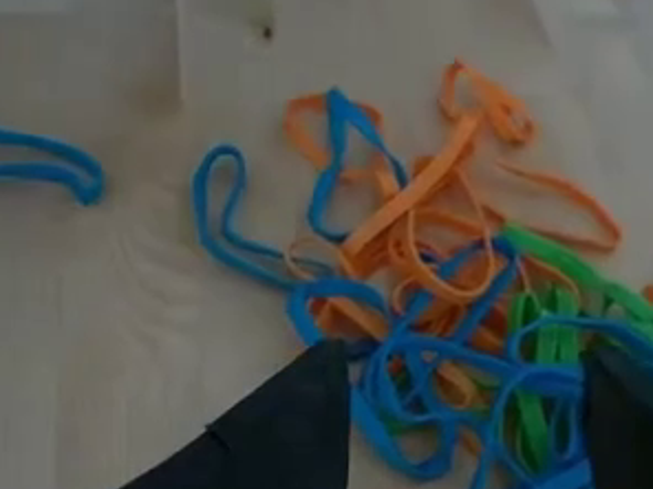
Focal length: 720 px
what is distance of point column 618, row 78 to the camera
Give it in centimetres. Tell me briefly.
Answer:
That's 32.9 centimeters.
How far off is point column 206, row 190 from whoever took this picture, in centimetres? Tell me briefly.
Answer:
Roughly 27.2 centimeters.
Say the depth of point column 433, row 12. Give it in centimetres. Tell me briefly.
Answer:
About 33.7 centimeters from the camera.
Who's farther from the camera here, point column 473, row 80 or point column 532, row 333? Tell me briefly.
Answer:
point column 473, row 80
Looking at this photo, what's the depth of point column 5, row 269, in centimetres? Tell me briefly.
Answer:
It's 25.0 centimeters away.
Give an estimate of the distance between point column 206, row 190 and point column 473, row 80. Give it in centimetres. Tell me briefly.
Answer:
Close to 12.7 centimeters.
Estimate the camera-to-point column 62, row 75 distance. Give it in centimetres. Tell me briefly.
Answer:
That's 29.6 centimeters.
